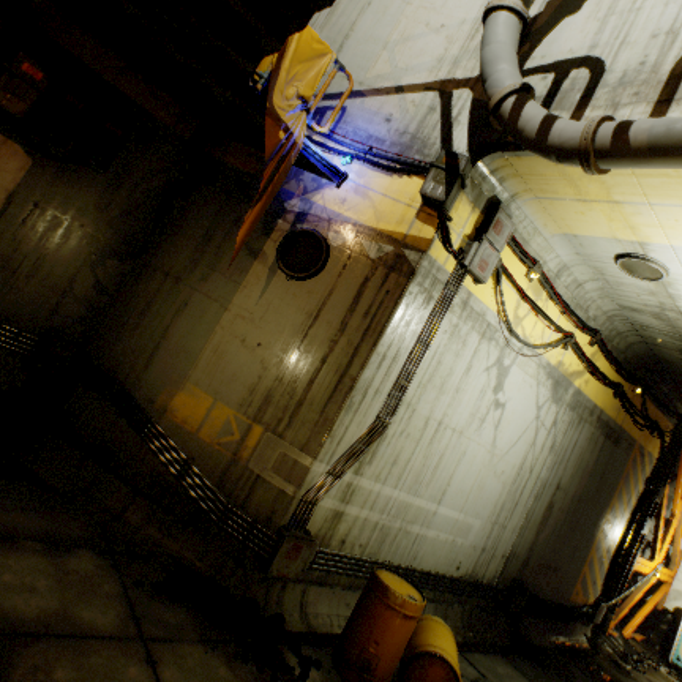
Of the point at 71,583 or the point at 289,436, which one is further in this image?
the point at 289,436

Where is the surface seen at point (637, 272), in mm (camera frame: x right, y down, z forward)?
(5037, -1172, 8203)

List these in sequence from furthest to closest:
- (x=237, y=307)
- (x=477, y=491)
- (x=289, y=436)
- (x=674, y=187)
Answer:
(x=477, y=491), (x=237, y=307), (x=289, y=436), (x=674, y=187)

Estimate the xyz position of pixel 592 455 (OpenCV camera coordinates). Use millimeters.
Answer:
(6030, 2697, 12011)

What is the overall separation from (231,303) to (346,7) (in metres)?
5.57

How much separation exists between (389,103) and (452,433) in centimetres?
558

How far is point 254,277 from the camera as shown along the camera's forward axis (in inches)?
307

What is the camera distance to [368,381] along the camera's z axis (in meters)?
7.26

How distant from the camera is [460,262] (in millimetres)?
7595

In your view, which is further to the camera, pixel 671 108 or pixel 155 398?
pixel 155 398

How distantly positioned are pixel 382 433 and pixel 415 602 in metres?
2.17

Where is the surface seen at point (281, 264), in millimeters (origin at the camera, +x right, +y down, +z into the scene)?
(-879, -1179, 7630)

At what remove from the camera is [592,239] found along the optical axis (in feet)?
26.4

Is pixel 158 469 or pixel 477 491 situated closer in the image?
pixel 158 469

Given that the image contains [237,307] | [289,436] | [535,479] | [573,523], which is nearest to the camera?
[289,436]

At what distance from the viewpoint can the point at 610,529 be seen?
13.7m

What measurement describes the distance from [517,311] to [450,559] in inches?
185

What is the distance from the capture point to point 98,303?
8.25 meters

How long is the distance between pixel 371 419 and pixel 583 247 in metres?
4.79

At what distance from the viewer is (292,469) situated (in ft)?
23.4

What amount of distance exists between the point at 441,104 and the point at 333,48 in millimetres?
2234

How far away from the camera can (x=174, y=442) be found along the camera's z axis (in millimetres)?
7536

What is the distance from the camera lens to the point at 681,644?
1664cm
